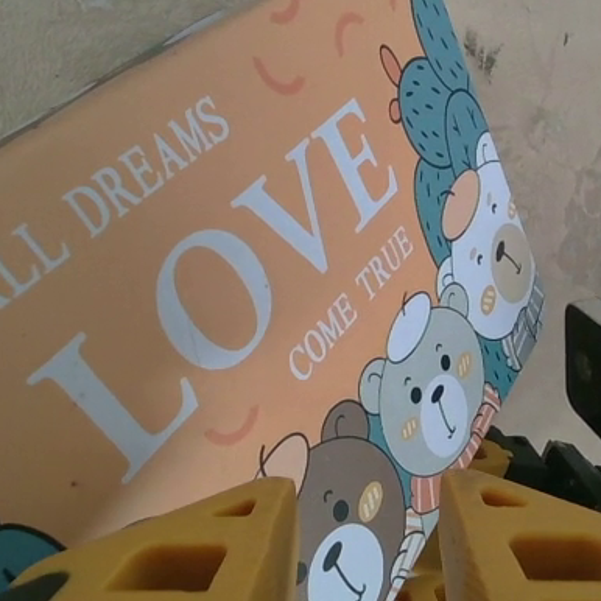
**Question:** Which direction, left or right, aligns the end effector with the tin box at (178, 265)?
(a) left
(b) right
**Answer:** (a)

**Question:** How far does the TCP still need to travel forward to reach the level of the tin box at (178, 265)?
(a) 0.022 meters
(b) 0.045 meters
**Answer:** (a)

